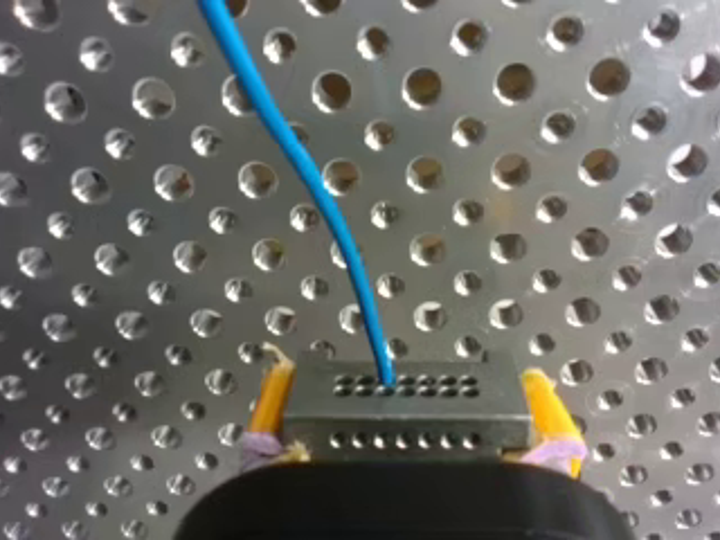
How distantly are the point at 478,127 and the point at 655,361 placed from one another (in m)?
0.085

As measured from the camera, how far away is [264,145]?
6.26 inches

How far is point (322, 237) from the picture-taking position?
170 mm

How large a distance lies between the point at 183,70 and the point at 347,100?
36mm

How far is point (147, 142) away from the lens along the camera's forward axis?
16.1 cm

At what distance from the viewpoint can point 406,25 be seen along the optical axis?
0.144 meters

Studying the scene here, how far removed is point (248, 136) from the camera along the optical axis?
6.24 inches

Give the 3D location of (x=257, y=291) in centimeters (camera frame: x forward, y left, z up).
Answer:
(17.9, 2.7, -0.6)

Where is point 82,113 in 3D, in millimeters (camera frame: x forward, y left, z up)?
(160, 63, 35)

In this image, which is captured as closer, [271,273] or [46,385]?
[271,273]

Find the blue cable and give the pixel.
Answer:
(300, 156)

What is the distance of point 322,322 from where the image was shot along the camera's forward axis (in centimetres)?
18.2

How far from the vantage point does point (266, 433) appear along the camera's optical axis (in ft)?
0.375

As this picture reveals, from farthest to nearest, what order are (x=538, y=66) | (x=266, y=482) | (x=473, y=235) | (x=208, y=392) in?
(x=208, y=392) > (x=473, y=235) > (x=538, y=66) > (x=266, y=482)

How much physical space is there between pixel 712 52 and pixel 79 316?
6.57 inches

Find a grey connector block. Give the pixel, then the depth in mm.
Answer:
(403, 410), 111 mm

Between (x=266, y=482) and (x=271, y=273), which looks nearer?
(x=266, y=482)

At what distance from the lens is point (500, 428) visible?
0.108 m

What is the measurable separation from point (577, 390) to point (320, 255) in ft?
0.270
